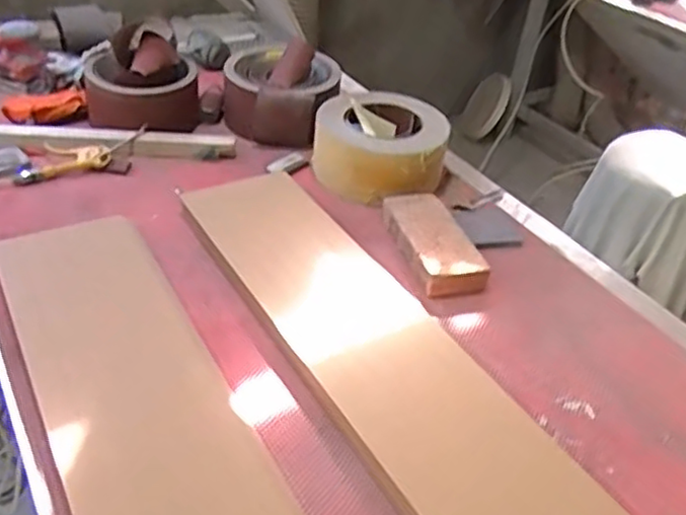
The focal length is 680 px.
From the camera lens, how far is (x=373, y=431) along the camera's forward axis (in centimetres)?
80.4

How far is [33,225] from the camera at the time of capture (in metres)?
1.065

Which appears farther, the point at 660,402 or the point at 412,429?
the point at 660,402

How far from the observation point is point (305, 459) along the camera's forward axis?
81.9cm

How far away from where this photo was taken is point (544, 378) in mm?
953

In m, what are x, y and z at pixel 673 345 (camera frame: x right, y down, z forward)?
(0.504, 0.134, 1.052)

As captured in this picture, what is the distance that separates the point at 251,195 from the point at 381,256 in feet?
0.841

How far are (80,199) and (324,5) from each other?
1655 mm

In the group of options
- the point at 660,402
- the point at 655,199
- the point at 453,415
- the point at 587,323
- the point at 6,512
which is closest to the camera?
the point at 453,415

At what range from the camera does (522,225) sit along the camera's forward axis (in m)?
1.252

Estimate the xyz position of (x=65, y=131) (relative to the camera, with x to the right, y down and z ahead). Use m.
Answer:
(-0.522, -0.237, 1.255)

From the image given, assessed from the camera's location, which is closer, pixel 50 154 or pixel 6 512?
pixel 50 154

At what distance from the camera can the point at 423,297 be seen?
105.7 cm

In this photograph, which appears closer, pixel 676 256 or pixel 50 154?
pixel 50 154

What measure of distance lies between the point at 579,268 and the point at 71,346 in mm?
828

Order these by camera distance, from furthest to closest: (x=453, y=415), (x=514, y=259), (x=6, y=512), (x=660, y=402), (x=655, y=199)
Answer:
(x=655, y=199) > (x=6, y=512) > (x=514, y=259) > (x=660, y=402) > (x=453, y=415)

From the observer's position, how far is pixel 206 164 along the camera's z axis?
133.1cm

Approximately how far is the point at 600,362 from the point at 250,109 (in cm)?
80.1

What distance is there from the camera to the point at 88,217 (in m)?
1.081

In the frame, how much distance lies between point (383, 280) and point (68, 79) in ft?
2.762

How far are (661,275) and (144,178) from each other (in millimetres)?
1405

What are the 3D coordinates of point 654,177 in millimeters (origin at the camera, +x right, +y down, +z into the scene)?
(811, -208, 1797)

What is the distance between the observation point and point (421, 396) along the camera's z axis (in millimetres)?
798
